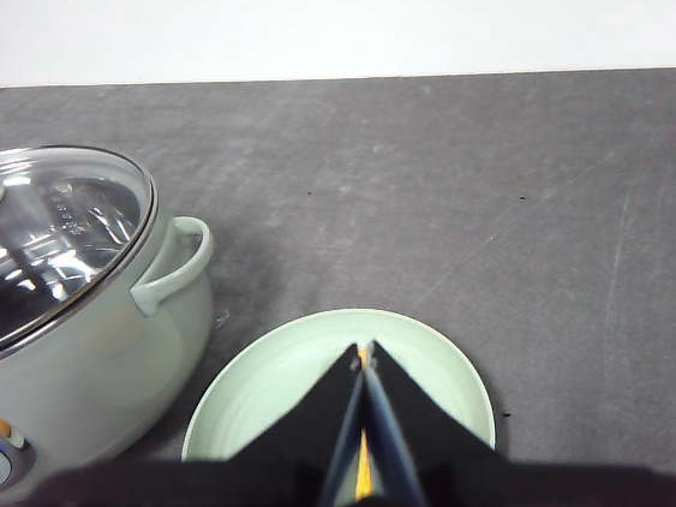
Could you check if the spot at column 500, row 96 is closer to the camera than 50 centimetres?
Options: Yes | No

No

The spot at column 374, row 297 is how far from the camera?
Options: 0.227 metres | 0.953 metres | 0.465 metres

0.465 metres

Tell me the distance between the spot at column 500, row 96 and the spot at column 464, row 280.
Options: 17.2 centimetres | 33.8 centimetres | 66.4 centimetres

33.8 centimetres

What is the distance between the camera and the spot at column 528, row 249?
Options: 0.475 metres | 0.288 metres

0.475 metres

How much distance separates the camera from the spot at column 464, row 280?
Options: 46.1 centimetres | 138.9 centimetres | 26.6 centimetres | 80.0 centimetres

46.1 centimetres

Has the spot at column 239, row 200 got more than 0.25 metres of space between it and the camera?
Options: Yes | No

Yes

